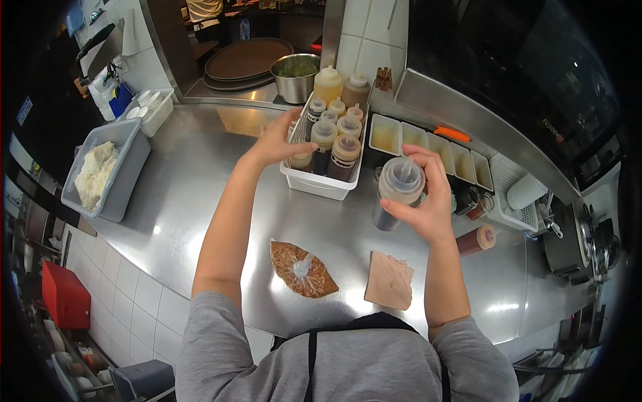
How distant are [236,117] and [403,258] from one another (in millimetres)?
708

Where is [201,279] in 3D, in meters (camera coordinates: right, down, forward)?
(-0.172, 0.109, 0.247)

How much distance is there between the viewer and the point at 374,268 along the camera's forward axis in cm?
46.1

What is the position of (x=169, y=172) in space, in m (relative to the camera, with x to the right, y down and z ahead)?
(-0.526, -0.108, 0.566)

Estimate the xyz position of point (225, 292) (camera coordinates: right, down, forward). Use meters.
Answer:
(-0.137, 0.127, 0.255)

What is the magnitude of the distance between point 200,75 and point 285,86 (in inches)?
19.73

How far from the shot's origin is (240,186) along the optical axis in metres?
0.293

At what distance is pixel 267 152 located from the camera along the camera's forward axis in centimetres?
31.3

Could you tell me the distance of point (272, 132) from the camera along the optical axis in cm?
32.6

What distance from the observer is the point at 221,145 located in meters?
0.635

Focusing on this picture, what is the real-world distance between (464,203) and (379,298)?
1.264ft

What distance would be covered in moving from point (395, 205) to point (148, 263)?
25.24 inches

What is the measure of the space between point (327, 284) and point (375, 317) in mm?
155

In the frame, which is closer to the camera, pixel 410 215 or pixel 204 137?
pixel 410 215

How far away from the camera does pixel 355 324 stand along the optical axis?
269mm

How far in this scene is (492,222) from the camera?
539 mm

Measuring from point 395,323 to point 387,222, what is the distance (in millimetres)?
181

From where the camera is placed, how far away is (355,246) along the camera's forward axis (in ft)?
1.773

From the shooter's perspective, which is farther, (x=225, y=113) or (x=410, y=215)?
(x=225, y=113)

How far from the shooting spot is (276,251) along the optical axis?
0.441 meters
